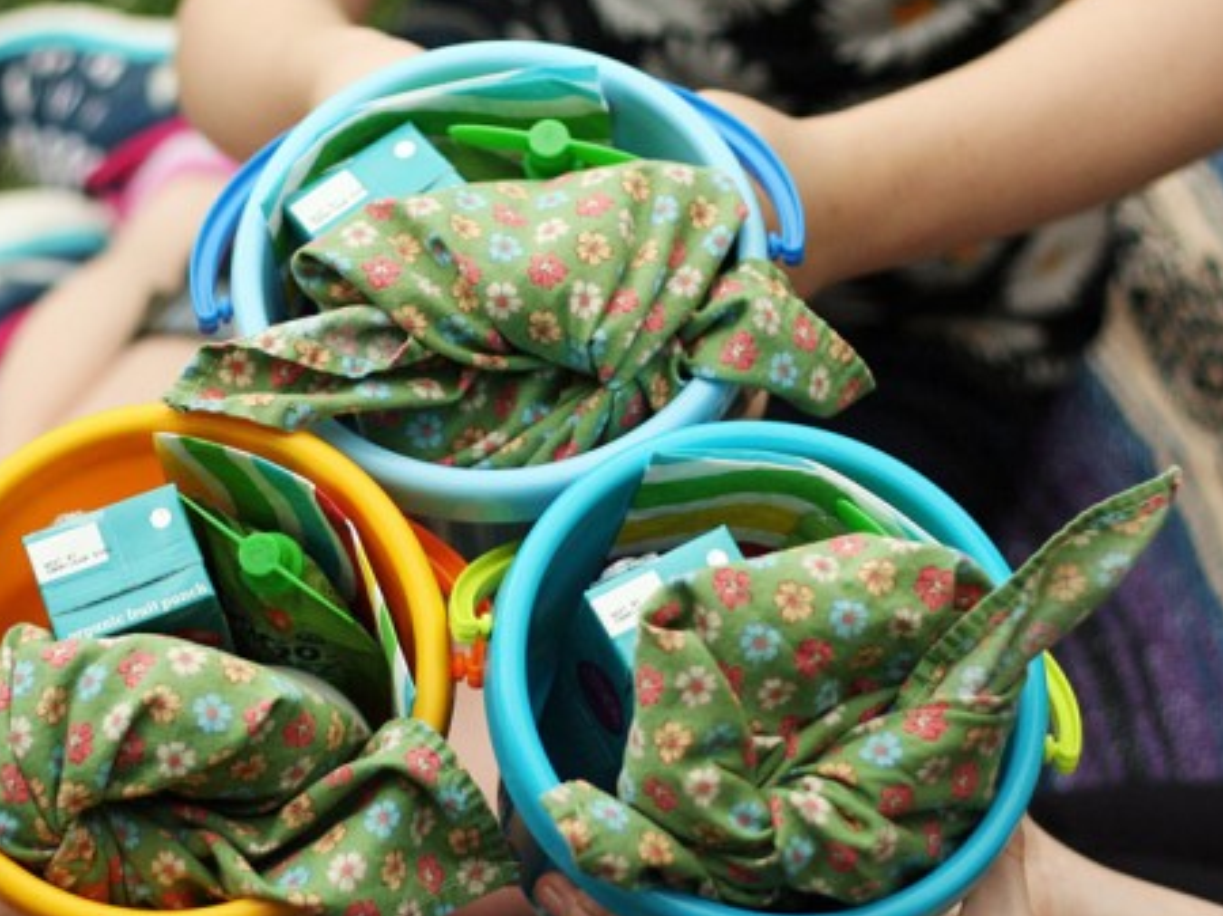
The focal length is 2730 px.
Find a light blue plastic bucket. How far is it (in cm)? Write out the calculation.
Location: (631, 129)
Endpoints: (207, 330), (778, 161)
Apparent span = √((778 - 207)² + (330 - 161)²) = 595 px
Physical span ≈ 19.1 cm
Distance = focal length · physical span / apparent span = 2730 · 19.1 / 595 = 87.6 cm
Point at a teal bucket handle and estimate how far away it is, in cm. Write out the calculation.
Location: (710, 112)
Endpoints: (194, 243), (792, 178)
Apparent span = √((792 - 194)² + (243 - 178)²) = 602 px
Physical span ≈ 19.5 cm
Distance = focal length · physical span / apparent span = 2730 · 19.5 / 602 = 88.4 cm
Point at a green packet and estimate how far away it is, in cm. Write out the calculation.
Location: (292, 612)
Endpoints: (183, 504), (395, 713)
Apparent span = √((395 - 183)² + (713 - 504)²) = 298 px
Physical span ≈ 9.1 cm
Distance = focal length · physical span / apparent span = 2730 · 9.1 / 298 = 83.4 cm
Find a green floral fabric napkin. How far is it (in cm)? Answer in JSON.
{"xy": [150, 778], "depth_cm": 77.3}
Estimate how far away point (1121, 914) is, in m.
0.914
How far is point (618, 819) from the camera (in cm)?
74.6
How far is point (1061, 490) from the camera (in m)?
1.296
